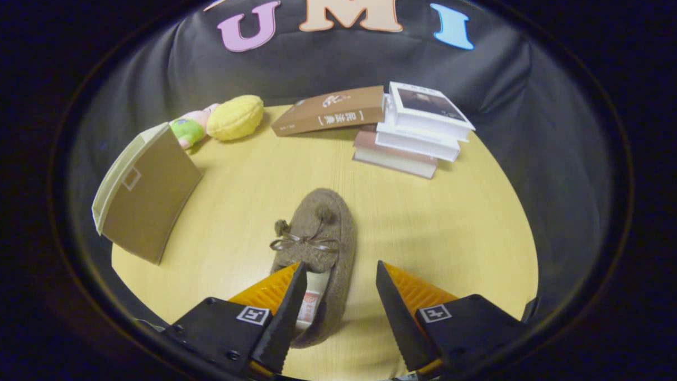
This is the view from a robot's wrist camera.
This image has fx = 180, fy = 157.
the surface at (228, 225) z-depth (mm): 280
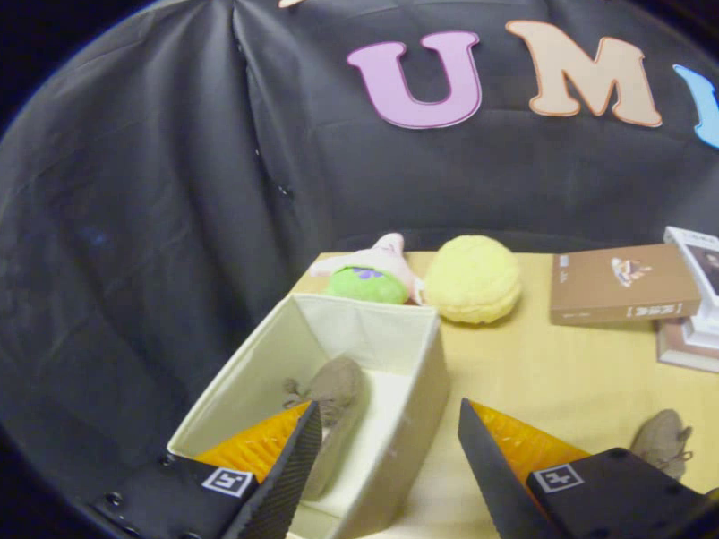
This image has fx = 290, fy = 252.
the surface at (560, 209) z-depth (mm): 592
